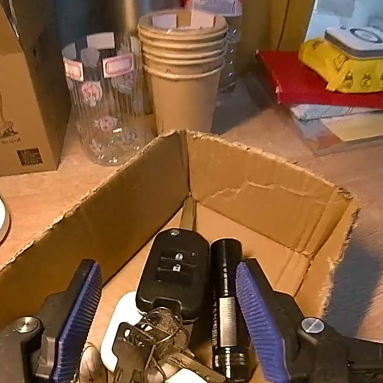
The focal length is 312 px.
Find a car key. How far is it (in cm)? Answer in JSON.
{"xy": [173, 272], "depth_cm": 16.4}
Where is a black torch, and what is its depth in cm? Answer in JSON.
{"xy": [226, 307], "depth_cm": 15.7}
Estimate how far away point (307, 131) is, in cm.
30.2
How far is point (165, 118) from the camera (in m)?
0.267
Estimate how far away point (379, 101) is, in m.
0.299
